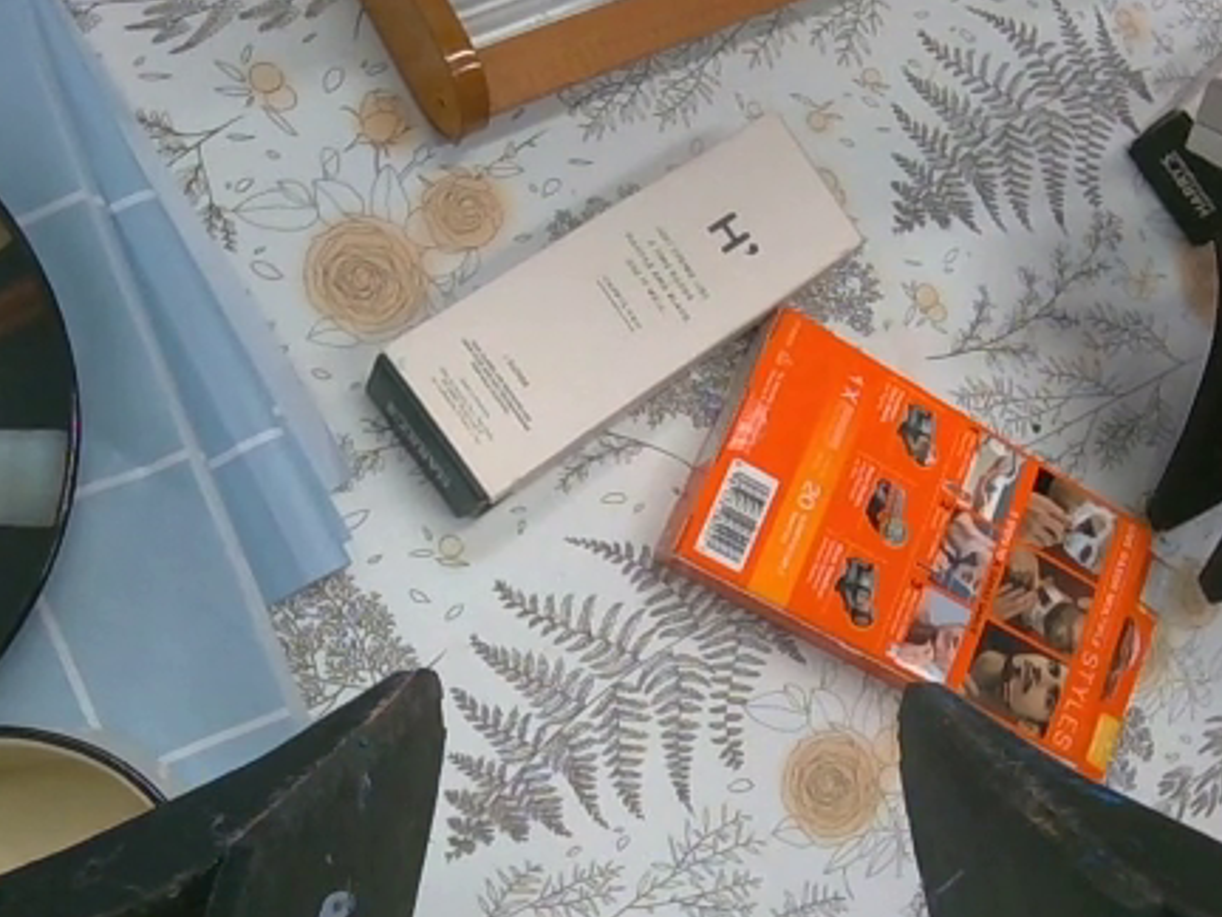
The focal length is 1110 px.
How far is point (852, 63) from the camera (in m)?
0.436
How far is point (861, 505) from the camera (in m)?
0.387
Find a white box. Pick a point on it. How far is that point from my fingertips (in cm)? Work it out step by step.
Where the fingertips would meet: pixel (666, 702), depth ≈ 14.9 cm
White box: pixel (569, 338), depth ≈ 34.8 cm
Ahead = object depth - fingertip depth = 34.8 - 14.9 = 19.9 cm
Right of the fingertips ≈ -3.2 cm
Down from the fingertips ≈ -9.0 cm
Total distance = sqrt(ahead^2 + right^2 + down^2) = sqrt(19.9^2 + (-3.2)^2 + (-9.0)^2) = 22.1 cm
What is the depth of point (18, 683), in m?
0.313
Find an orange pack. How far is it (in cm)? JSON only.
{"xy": [852, 508], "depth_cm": 38.6}
